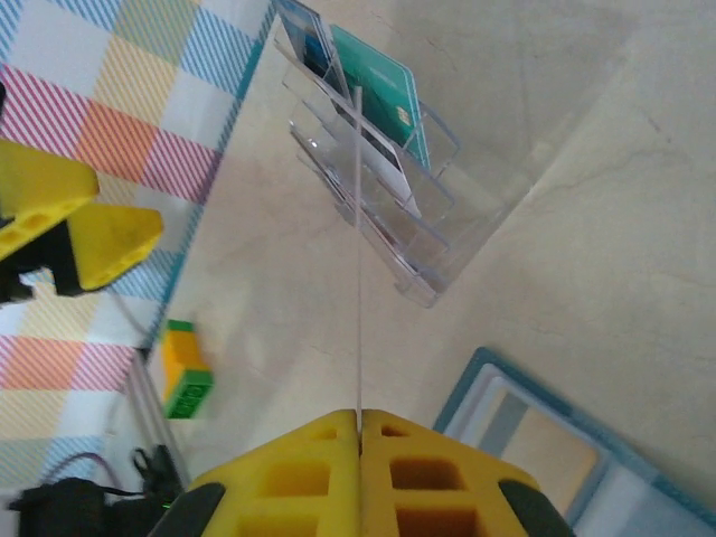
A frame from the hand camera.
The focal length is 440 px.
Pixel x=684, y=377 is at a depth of 18.4 centimetres.
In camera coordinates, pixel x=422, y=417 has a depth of 27.7 centimetres.
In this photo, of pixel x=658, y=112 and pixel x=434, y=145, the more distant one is pixel x=434, y=145.
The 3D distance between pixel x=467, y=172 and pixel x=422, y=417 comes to 16.2 centimetres.
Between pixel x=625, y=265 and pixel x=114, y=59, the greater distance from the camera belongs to pixel x=114, y=59.
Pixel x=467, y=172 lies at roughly 29.1 centimetres from the camera.
